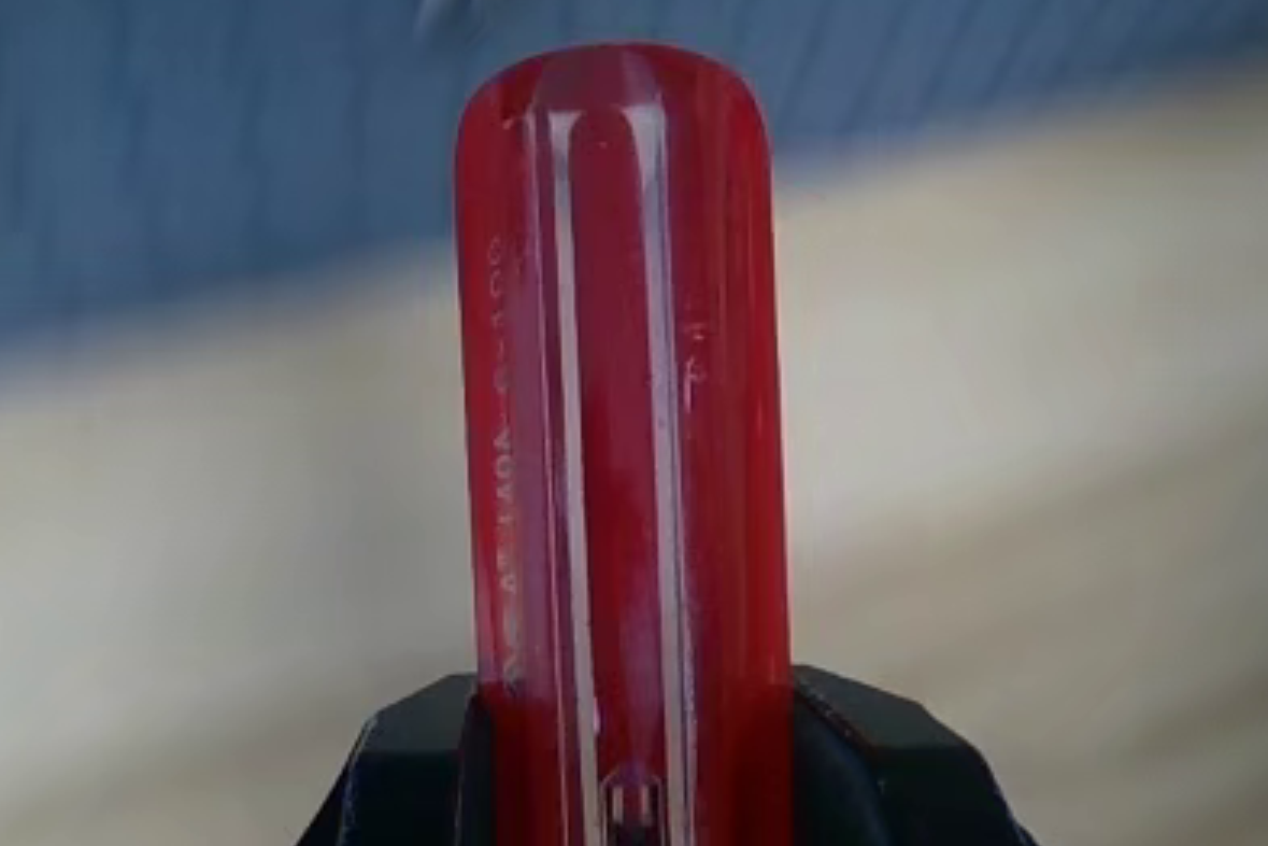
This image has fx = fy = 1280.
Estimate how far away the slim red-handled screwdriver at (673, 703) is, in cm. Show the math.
Physical size ≈ 2.2 cm
Edges: (491, 712), (787, 699)
Size in the image = √((787 - 491)² + (712 - 699)²) = 296 px
Distance from the camera = focal length × physical size / size in the image = 1280 × 2.2 / 296 = 9.5 cm
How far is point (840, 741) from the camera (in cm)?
8.5
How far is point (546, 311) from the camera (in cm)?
9.1
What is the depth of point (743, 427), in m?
0.092
